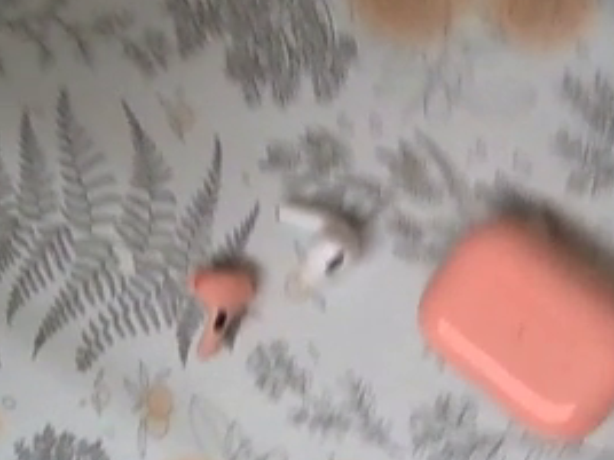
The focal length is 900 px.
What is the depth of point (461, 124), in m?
0.272
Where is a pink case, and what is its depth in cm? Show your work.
Location: (534, 323)
Edge pixels: (487, 388), (585, 264)
Apparent span = √((585 - 487)² + (388 - 264)²) = 158 px
Actual span ≈ 4.3 cm
Depth = focal length × actual span / apparent span = 900 × 4.3 / 158 = 24.5 cm
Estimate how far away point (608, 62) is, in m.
0.254
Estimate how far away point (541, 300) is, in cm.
23.7
